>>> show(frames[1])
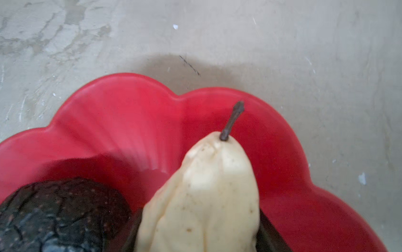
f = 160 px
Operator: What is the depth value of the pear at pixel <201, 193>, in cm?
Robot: 7.4
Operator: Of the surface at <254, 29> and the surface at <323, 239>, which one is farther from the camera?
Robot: surface at <254, 29>
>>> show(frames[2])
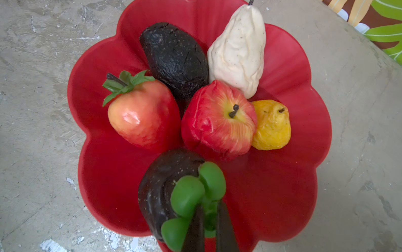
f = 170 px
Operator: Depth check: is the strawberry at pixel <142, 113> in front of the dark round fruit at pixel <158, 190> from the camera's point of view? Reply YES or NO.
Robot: NO.
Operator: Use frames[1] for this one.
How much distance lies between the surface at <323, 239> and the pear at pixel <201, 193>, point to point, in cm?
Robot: 7.5
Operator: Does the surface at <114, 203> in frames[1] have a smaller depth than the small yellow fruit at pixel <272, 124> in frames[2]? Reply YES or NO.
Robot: YES.
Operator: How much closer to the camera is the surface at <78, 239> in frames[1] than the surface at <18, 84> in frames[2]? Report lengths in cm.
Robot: 9.2
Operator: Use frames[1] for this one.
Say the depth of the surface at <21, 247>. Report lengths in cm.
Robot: 8.1
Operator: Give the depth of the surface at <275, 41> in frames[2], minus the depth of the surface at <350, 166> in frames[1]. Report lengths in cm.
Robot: 6.4
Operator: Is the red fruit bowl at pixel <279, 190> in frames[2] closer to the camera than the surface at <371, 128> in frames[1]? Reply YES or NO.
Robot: NO.
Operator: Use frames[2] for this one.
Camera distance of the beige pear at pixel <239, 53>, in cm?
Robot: 15.9
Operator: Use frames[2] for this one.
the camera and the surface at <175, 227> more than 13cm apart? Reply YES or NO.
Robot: NO.
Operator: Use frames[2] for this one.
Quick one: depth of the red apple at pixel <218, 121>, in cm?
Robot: 14.0
